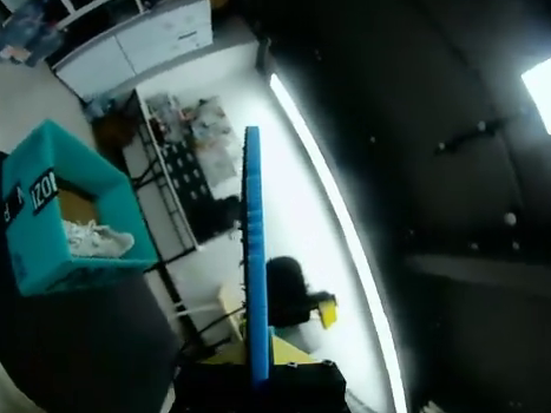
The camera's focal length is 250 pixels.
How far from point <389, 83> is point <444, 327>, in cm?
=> 324.7 cm
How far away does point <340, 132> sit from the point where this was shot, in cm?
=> 317.0 cm
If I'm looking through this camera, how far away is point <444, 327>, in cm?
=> 264.2 cm
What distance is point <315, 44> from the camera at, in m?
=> 3.051 m
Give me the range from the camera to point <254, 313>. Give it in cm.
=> 8.7 cm
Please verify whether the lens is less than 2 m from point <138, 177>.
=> nope
